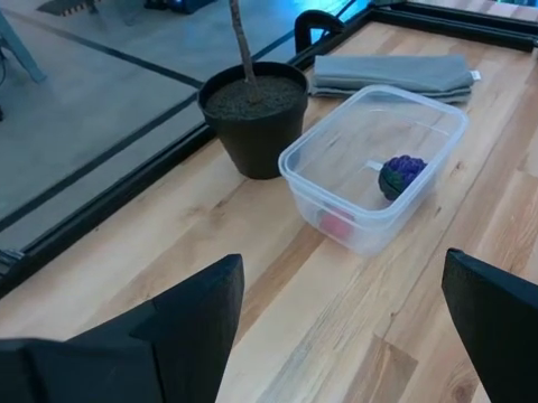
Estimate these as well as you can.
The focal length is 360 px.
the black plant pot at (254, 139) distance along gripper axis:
28.0 centimeters
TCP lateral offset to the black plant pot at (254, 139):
Left by 6.5 centimeters
